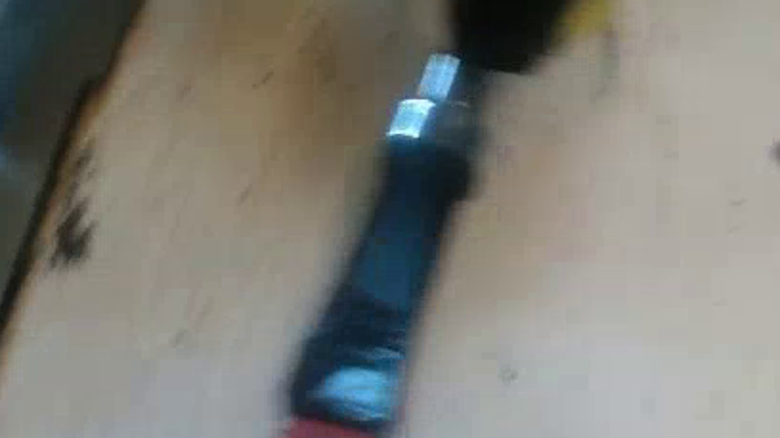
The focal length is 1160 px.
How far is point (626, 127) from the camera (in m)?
0.368
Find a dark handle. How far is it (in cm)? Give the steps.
Pixel: (352, 366)
Opposite edges: (336, 421), (428, 143)
Span in the image = √((428 - 336)² + (421 - 143)²) = 293 px
Real span ≈ 8.4 cm
Depth = focal length × real span / span in the image = 1160 × 8.4 / 293 = 33.3 cm
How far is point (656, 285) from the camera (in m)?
0.343
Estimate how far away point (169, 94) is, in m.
0.401
